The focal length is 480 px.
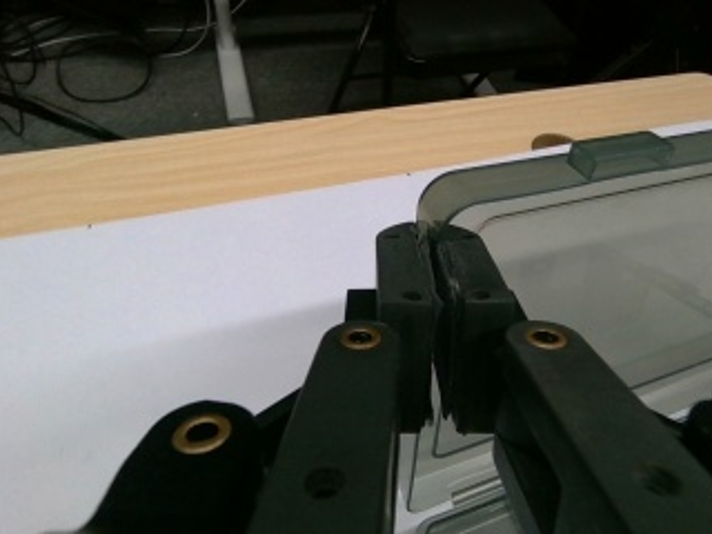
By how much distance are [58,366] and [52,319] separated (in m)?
0.028

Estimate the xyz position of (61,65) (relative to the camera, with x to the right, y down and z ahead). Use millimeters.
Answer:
(-842, -578, 1446)

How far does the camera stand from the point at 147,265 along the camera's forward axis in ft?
0.904

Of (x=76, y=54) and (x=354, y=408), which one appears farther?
(x=76, y=54)

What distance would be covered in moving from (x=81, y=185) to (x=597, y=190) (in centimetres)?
33.0

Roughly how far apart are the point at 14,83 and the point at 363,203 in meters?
1.465

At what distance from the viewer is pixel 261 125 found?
38.6 centimetres

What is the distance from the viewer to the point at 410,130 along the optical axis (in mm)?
394

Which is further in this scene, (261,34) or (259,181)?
(261,34)

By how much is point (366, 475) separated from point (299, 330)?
208 millimetres

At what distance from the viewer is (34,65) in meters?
1.413

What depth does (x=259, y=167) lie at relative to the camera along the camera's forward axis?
35.7 centimetres

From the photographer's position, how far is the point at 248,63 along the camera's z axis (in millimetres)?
1522

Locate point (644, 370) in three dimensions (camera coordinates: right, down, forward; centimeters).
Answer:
(12.4, 4.5, 19.8)

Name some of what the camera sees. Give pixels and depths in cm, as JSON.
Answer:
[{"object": "lid", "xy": [679, 243], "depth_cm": 15.3}]

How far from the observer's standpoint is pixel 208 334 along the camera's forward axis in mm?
252

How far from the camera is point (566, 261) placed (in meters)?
0.138

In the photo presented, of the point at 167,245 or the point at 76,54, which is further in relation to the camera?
the point at 76,54
